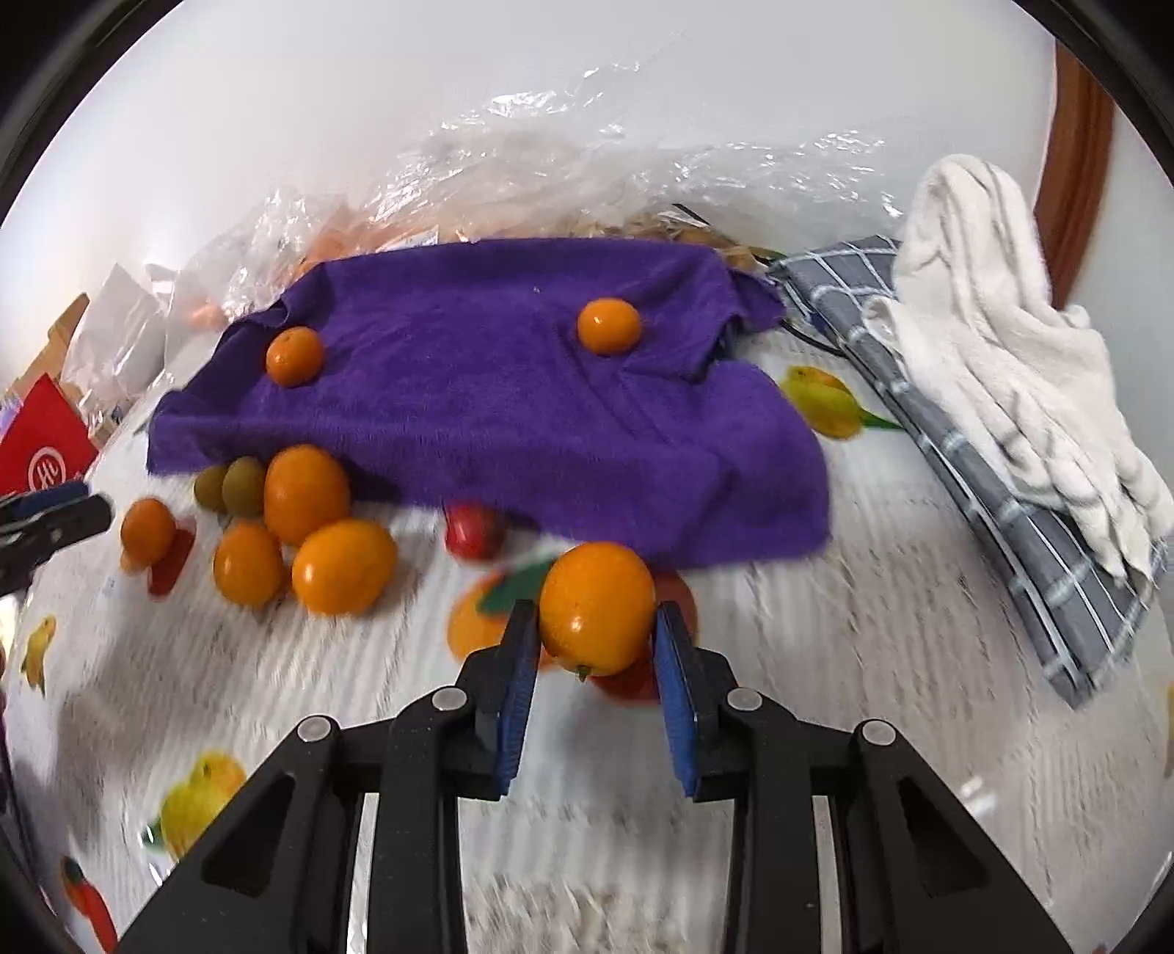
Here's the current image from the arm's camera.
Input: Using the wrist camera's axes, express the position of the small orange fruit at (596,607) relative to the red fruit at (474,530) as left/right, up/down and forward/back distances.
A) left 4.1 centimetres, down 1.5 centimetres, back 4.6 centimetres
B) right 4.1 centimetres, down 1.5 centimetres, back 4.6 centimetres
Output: B)
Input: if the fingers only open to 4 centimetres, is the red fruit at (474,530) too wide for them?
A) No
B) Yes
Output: A)
